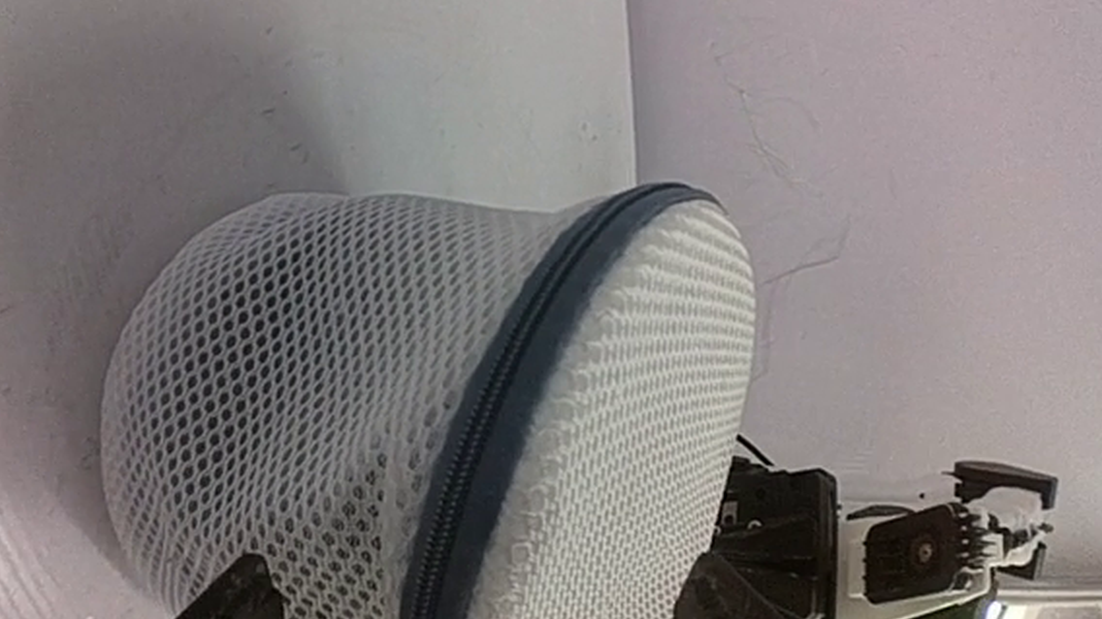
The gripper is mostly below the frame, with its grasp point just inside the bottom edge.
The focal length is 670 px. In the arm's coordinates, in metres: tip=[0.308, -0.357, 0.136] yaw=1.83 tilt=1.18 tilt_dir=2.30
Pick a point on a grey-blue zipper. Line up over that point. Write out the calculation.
Grey-blue zipper: at (468, 489)
Going straight down, the gripper lands at: (390, 570)
Offset right in the picture ~ 0.008 m
Offset up in the picture ~ 0.013 m
Picture right, in the arm's axes = (cos(yaw), sin(yaw)) = (cos(1.83), sin(1.83)) = (-0.256, 0.967)
Picture up, in the arm's axes = (-sin(yaw), cos(yaw)) = (-0.967, -0.256)
Move = offset right * picture right + offset up * picture up = 0.008 * (-0.256, 0.967) + 0.013 * (-0.967, -0.256) = (-0.015, 0.004) m
New position = tip + move = (0.308, -0.357) + (-0.015, 0.004) = (0.293, -0.353) m
Length of the move = sqrt((-0.015)**2 + 0.004**2) = 0.016 m
Lined up before the move (within 0.02 m)? 0.016 < 0.02, so yes
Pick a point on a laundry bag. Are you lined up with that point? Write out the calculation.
Laundry bag: at (458, 412)
Going straight down, the gripper lands at: (390, 570)
Offset right in the picture ~ 0.013 m
Offset up in the picture ~ 0.026 m
Picture right, in the arm's axes = (cos(yaw), sin(yaw)) = (cos(1.83), sin(1.83)) = (-0.256, 0.967)
Picture up, in the arm's axes = (-sin(yaw), cos(yaw)) = (-0.967, -0.256)
Move = offset right * picture right + offset up * picture up = 0.013 * (-0.256, 0.967) + 0.026 * (-0.967, -0.256) = (-0.028, 0.006) m
New position = tip + move = (0.308, -0.357) + (-0.028, 0.006) = (0.280, -0.351) m
Length of the move = sqrt((-0.028)**2 + 0.006**2) = 0.029 m
Lined up (within 0.02 m)? 0.029 >= 0.02, so no
